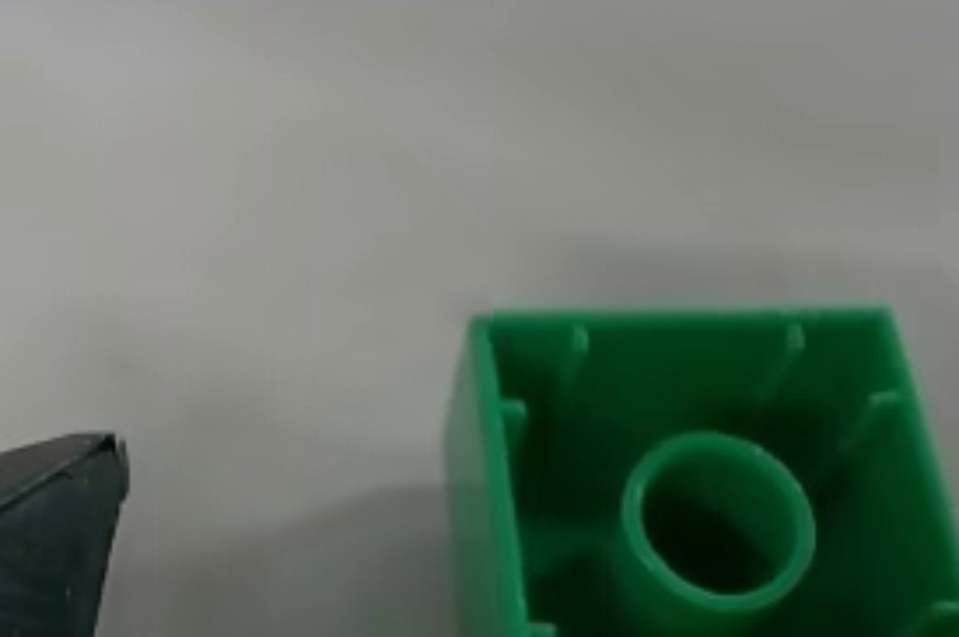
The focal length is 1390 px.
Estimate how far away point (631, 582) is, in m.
0.10
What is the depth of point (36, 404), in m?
0.12
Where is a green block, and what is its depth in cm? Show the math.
Position in the image: (761, 593)
Endpoints: (458, 572), (957, 535)
Span in the image = √((957 − 458)² + (572 − 535)²) = 500 px
Actual span ≈ 3.7 cm
Distance from the camera = focal length × actual span / span in the image = 1390 × 3.7 / 500 = 10.3 cm
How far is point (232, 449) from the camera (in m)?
0.12
